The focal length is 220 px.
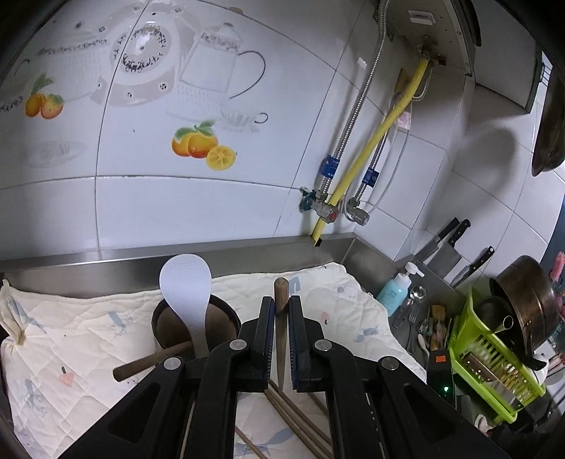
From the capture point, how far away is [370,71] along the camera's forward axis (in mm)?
273

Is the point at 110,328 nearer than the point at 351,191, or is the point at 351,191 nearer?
the point at 110,328

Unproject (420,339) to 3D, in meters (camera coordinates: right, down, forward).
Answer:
(0.382, 0.264, 0.475)

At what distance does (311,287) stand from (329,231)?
0.543 ft

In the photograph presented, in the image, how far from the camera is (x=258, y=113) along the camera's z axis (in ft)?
0.909

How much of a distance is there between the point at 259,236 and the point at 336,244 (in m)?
0.252

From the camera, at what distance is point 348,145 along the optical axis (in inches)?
16.82

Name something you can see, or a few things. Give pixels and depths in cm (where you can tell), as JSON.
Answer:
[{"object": "brown wooden chopstick", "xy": [281, 328], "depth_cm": 11.9}, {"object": "green dish rack", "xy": [494, 364]}, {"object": "white rice paddle", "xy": [187, 297], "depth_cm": 23.8}, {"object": "black utensil holder", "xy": [166, 335], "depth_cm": 20.1}]

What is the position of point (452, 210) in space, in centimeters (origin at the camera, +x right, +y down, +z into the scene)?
(60.4, -12.5, 59.4)

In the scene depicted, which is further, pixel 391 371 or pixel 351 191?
pixel 351 191

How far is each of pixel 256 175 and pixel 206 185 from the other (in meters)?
0.088

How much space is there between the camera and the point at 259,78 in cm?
24.1

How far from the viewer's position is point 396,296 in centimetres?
50.7

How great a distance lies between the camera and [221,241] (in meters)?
0.373

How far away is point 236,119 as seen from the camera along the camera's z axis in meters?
0.264

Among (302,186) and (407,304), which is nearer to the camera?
(302,186)

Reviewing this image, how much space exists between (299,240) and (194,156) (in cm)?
30.0

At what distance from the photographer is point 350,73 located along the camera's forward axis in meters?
0.313
